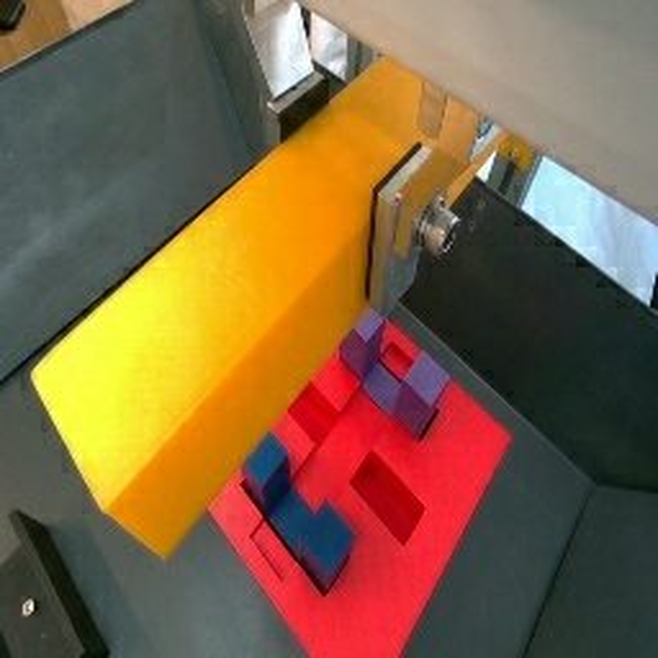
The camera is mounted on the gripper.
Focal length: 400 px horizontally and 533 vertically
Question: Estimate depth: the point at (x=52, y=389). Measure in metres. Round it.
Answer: Roughly 0.09 metres.

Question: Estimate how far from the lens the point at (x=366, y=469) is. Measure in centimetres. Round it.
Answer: Roughly 42 centimetres.

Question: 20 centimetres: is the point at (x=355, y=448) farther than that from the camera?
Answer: Yes.

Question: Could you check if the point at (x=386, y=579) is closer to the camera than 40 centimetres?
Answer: Yes.

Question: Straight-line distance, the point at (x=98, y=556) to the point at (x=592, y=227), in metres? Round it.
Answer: Roughly 0.69 metres.

